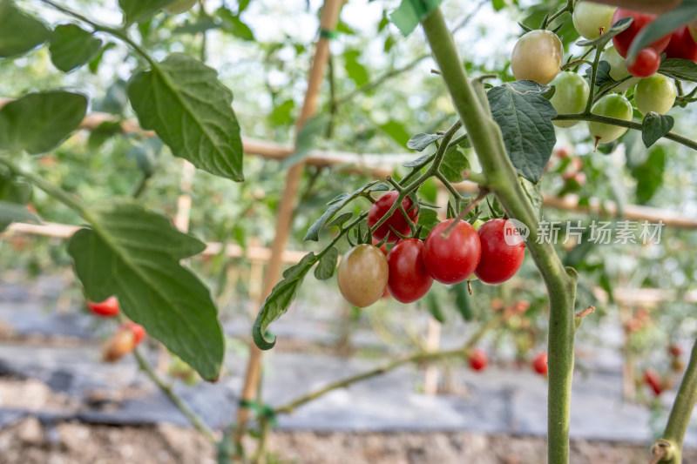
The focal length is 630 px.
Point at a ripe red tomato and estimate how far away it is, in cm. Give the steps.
Pixel: (408, 272)
Edge pixels: (406, 238), (409, 302)
Size in pixels = √((409 − 406)² + (302 − 238)²) = 64 px
Physical size ≈ 2.9 cm
Distance from the camera = focal length × physical size ÷ size in pixels = 630 × 2.9 ÷ 64 = 28.5 cm
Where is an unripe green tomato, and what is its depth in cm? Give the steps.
Pixel: (362, 275)
Edge pixels: (358, 306), (368, 245)
Size in pixels = √((368 − 358)² + (306 − 245)²) = 62 px
Physical size ≈ 2.9 cm
Distance from the camera = focal length × physical size ÷ size in pixels = 630 × 2.9 ÷ 62 = 29.5 cm
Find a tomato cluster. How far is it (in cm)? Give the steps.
Pixel: (426, 256)
Edge pixels: (339, 266), (524, 244)
Size in pixels = √((524 − 339)² + (266 − 244)²) = 186 px
Physical size ≈ 8.5 cm
Distance from the camera = focal length × physical size ÷ size in pixels = 630 × 8.5 ÷ 186 = 28.8 cm
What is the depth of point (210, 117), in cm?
32.6
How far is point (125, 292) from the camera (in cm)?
32.4
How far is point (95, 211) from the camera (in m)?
0.321
